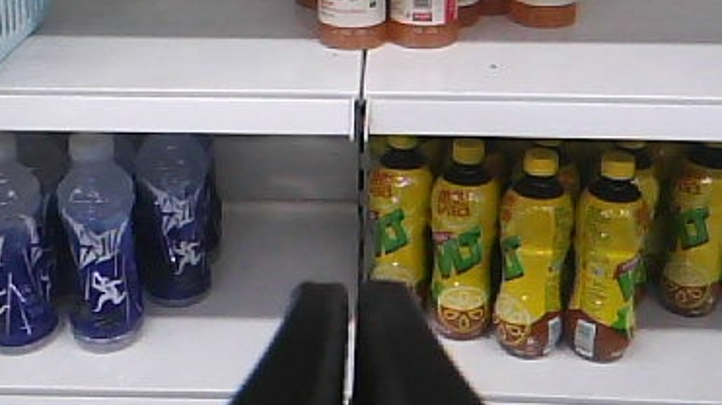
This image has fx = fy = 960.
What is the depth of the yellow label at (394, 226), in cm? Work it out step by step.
True size ≈ 5.3 cm
Edge pixels: (375, 226), (427, 227)
Size in the image = sqrt((427 - 375)^2 + (227 - 226)^2) = 52 px
Distance = focal length * true size / size in the image = 960 * 5.3 / 52 = 97.8 cm
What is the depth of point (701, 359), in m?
0.941
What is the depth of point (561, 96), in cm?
77.5
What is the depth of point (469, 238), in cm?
92.0
